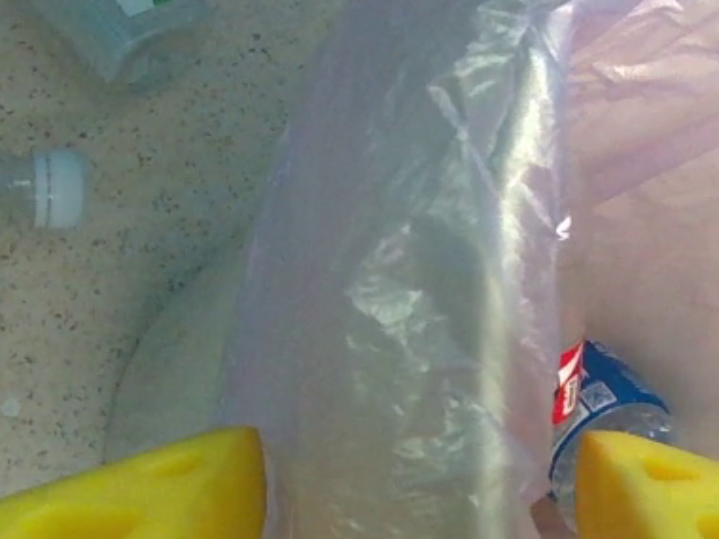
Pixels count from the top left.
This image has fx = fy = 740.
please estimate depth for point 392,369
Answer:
64 mm
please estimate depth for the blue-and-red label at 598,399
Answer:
311 mm
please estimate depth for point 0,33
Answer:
340 mm
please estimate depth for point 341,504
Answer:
69 mm
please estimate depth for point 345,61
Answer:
82 mm
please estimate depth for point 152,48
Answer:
319 mm
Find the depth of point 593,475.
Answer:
86 mm
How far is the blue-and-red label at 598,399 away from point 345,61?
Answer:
264 mm
